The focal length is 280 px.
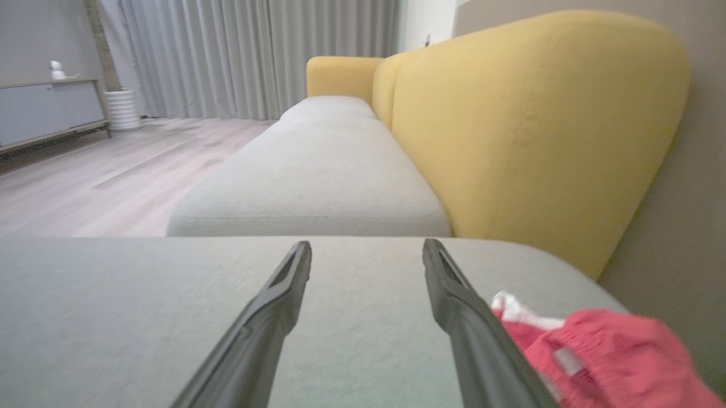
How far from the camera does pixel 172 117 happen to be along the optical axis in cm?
331.6

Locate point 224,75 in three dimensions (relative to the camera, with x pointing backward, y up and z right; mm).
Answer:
(-3160, 1734, -1596)

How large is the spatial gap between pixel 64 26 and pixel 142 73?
2.945ft

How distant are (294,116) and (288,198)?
1026mm

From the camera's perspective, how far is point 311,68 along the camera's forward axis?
8.065 ft

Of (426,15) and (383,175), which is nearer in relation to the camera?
(383,175)

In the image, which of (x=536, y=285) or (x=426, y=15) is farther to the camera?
(x=426, y=15)

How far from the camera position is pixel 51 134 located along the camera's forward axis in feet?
6.057

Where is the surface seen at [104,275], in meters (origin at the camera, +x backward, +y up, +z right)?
(-0.279, -0.050, -0.267)

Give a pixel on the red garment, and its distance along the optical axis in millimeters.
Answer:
(601,357), 173 millimeters

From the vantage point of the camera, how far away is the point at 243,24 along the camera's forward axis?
9.624 feet

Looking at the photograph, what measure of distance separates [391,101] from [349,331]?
1.484 m

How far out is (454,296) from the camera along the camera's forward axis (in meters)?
0.082

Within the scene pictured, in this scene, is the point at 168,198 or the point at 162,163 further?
the point at 162,163

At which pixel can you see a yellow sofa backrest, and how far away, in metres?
(528, 131), 0.427 metres

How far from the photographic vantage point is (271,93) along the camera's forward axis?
3289 mm

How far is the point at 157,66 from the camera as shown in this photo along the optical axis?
3057 mm

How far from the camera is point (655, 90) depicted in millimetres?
387

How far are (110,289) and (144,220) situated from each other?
113.2 centimetres
